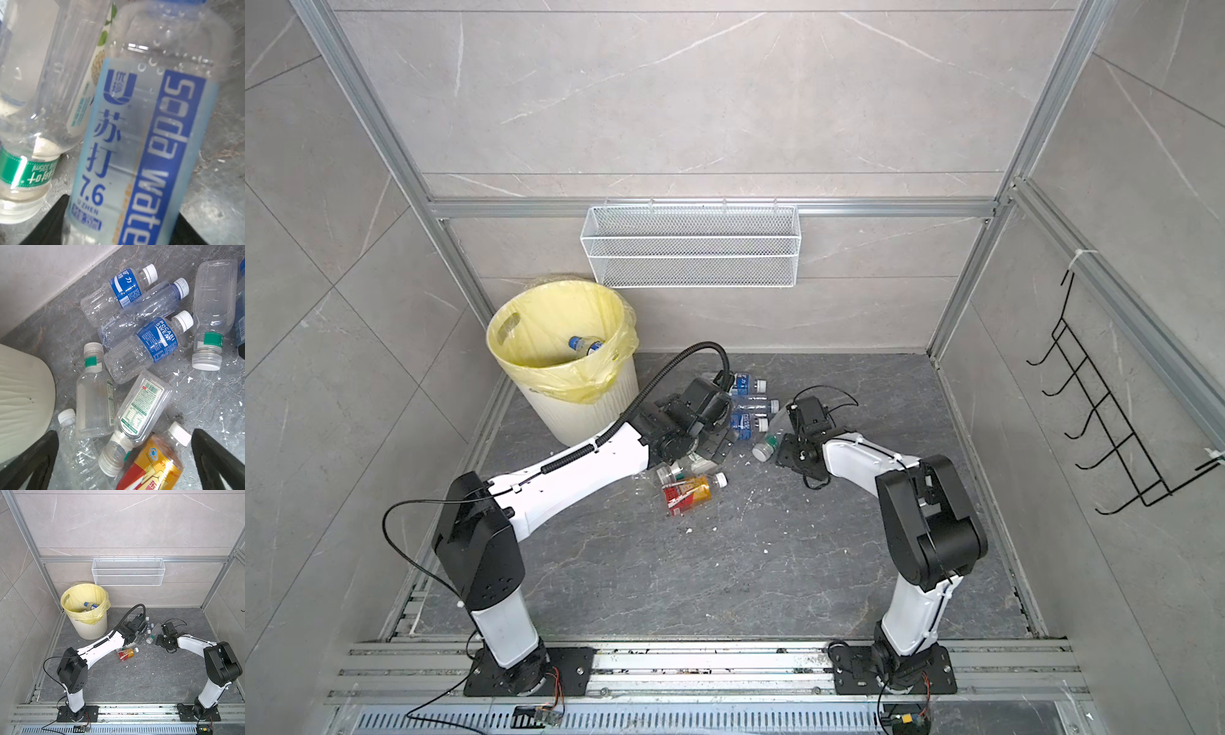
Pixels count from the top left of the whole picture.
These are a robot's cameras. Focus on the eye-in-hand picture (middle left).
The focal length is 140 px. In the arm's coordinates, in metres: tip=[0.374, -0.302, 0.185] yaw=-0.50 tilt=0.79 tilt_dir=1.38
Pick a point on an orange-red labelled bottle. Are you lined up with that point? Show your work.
Orange-red labelled bottle: pixel (158, 463)
Where the gripper would land if lowered vertically: (146, 420)
Gap right in the picture ≈ 0.014 m
Gap up in the picture ≈ -0.051 m
Picture right, in the arm's axes = (cos(yaw), sin(yaw)) = (cos(-0.50), sin(-0.50)) = (0.878, -0.479)
Picture up, in the arm's axes = (-sin(yaw), cos(yaw)) = (0.479, 0.878)
Move = gap right · picture right + gap up · picture up = 0.014 · (0.878, -0.479) + (-0.051) · (0.479, 0.878) = (-0.012, -0.051) m
New position = tip + move = (0.374, -0.302) + (-0.012, -0.051) = (0.362, -0.353) m
Distance to move = √((-0.012)² + (-0.051)²) = 0.052 m
Lined up (within 0.02 m)? 0.052 ≥ 0.02, so no
